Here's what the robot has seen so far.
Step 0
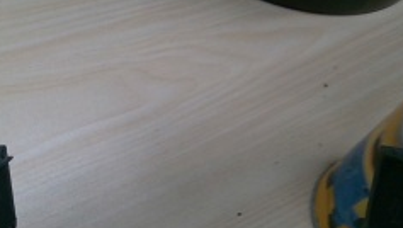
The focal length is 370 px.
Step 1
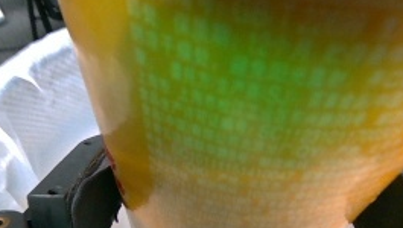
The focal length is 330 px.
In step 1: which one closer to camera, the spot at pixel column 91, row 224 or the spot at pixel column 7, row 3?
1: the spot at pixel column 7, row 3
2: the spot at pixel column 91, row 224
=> 2
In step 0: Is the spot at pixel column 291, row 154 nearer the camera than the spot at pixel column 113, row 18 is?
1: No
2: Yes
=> 2
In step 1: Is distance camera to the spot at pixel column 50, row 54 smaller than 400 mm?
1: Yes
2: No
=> 1
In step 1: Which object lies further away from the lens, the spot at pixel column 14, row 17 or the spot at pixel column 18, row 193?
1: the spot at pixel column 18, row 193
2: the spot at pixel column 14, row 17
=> 2
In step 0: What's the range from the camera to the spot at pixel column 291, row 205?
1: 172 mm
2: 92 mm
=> 1
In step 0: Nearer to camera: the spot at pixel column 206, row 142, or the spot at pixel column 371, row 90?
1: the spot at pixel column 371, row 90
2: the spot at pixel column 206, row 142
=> 2
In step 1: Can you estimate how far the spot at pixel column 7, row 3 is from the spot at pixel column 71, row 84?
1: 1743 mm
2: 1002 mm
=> 1
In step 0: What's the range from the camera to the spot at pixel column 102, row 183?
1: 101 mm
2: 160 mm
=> 2
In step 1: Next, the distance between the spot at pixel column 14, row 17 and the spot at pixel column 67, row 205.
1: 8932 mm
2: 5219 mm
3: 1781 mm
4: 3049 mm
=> 3
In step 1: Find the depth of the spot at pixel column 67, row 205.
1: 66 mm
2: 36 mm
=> 1
